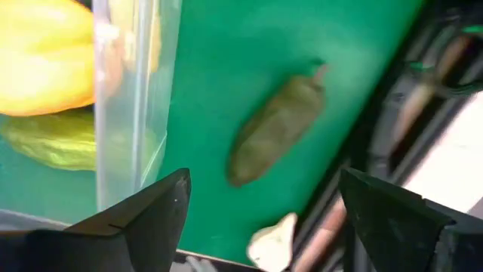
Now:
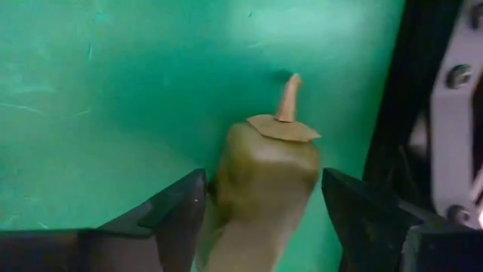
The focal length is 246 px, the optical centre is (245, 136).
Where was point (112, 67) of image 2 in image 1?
[250, 34]
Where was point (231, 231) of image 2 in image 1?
[269, 131]
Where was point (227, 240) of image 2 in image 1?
[265, 135]
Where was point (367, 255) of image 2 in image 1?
on the gripper
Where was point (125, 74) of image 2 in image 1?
[254, 39]
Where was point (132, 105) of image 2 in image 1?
[248, 54]
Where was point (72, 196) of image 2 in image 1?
[192, 87]
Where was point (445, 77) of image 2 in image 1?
[391, 97]
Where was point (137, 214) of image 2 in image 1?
on the gripper
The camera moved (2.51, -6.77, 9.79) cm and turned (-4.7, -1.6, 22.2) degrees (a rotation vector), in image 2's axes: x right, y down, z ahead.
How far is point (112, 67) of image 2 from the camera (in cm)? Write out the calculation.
Match in image 1: (250, 34)
Lens distortion: small
Corrected for the turn = (250, 34) rotated by (4.7, 1.6, -22.2) degrees = (213, 15)
Shift in x = 213 - 112 = 101 px
Pixels from centre = 213 - 245 = -32 px
Depth = (focal length * move right - pixels from centre * move ahead) / shift = (246 * 2.51 - (-32) * 9.79) / 101 = (617.46 - (-313.28)) / 101 = 930.74 / 101 = 9.2 cm
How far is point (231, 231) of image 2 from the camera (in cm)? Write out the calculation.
Match in image 1: (269, 131)
Lens distortion: small
Corrected for the turn = (269, 131) rotated by (4.7, 1.6, -22.2) degrees = (268, 101)
Shift in y = 101 - 231 = -130 px
Pixels from centre = 101 - 136 = -35 px
Depth = (focal length * move down - pixels from centre * move ahead) / shift = (246 * (-6.77) - (-35) * 9.79) / (-130) = (-1665.42 - (-342.65)) / (-130) = -1322.77 / (-130) = 10.2 cm
